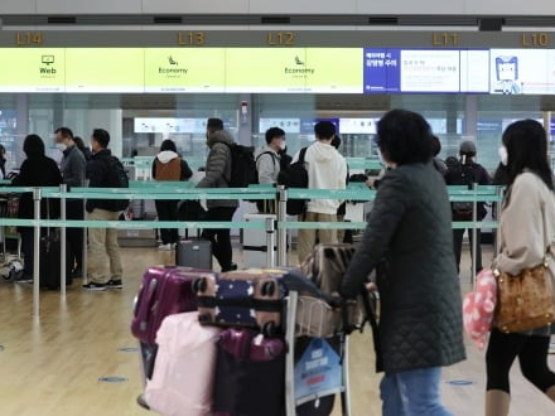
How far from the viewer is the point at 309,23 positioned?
48.8 feet

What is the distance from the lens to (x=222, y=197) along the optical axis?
10059mm

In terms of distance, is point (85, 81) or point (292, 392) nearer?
point (292, 392)

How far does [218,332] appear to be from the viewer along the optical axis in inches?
161

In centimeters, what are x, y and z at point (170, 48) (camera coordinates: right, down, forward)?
(-143, -214, 1479)

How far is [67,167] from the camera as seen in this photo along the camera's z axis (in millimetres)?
11436

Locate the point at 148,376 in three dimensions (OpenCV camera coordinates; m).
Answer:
(-0.53, 0.69, 4.48)

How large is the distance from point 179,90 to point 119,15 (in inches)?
50.6

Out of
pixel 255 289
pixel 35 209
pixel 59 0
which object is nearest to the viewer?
pixel 255 289

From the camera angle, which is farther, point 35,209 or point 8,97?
point 8,97

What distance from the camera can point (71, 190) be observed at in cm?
1042

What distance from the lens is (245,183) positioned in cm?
1082

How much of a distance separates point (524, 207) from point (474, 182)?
7716mm

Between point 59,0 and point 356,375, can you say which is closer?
point 356,375

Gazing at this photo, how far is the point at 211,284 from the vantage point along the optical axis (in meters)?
4.06

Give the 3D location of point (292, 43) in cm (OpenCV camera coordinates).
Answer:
(19, -218, 1464)

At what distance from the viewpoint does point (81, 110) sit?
1574 centimetres

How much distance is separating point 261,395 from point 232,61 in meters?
11.0

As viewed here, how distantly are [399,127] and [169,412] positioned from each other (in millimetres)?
1375

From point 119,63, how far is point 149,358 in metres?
10.8

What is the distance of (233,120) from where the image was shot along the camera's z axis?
620 inches

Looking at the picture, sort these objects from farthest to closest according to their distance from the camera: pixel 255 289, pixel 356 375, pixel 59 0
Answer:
pixel 59 0
pixel 356 375
pixel 255 289

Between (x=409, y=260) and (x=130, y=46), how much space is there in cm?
1107
